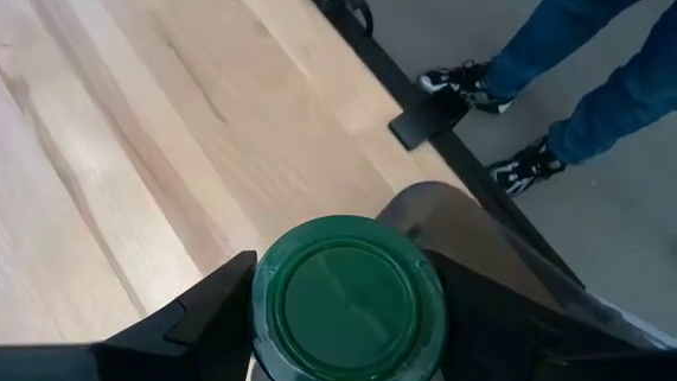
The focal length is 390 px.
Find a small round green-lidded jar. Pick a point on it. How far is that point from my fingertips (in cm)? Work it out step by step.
Where the fingertips would meet: at (336, 274), depth ≈ 11.0 cm
Small round green-lidded jar: at (349, 304), depth ≈ 8.2 cm
Ahead = object depth - fingertip depth = 8.2 - 11.0 = -2.8 cm
Right of the fingertips ≈ 0.0 cm
Down from the fingertips ≈ 0.2 cm
Straight-line distance = √(ahead² + right² + down²) = √((-2.8)² + 0.0² + 0.2²) = 2.8 cm
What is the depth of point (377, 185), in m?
0.27
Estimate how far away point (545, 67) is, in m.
1.00
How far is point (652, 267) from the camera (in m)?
1.10
